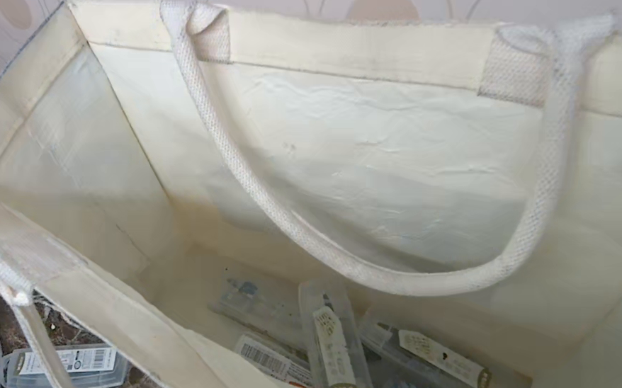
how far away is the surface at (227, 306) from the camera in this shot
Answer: Roughly 47.1 cm from the viewpoint.
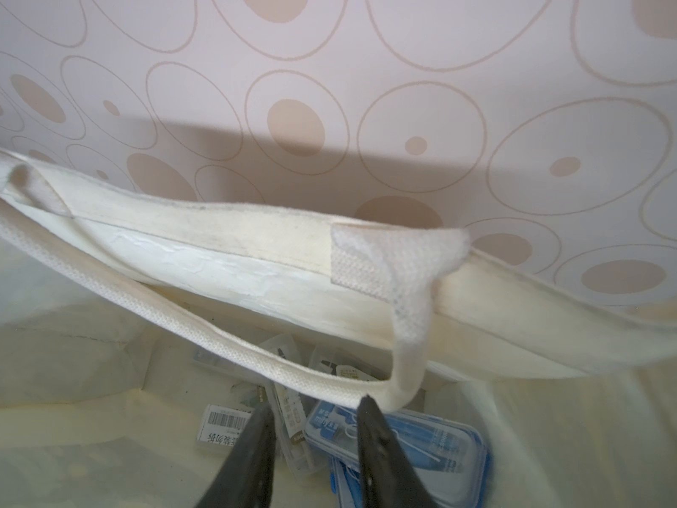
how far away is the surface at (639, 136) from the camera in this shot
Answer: Roughly 20.6 cm from the viewpoint.
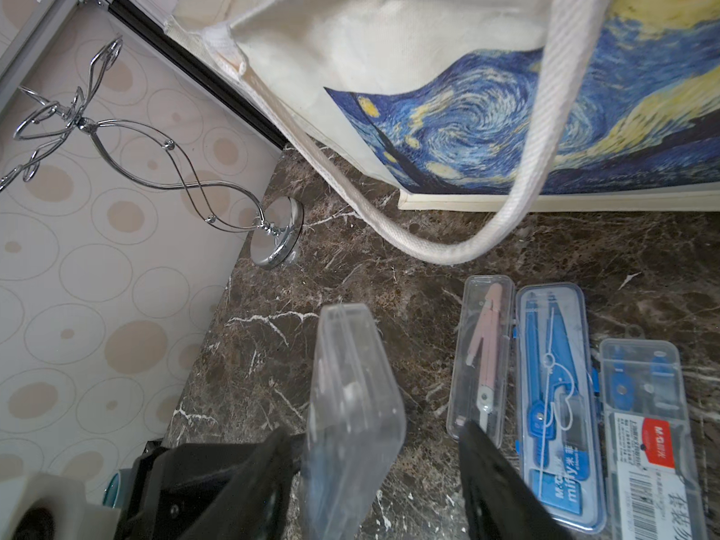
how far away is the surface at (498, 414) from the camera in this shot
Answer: Roughly 24.1 cm from the viewpoint.
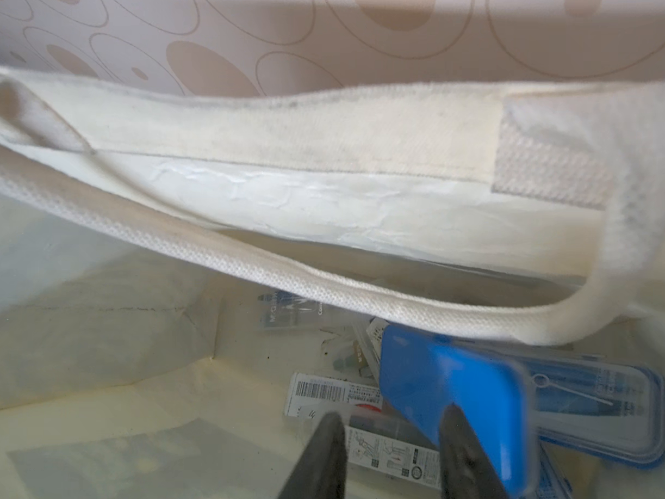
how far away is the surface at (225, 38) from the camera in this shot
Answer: Roughly 32.3 cm from the viewpoint.
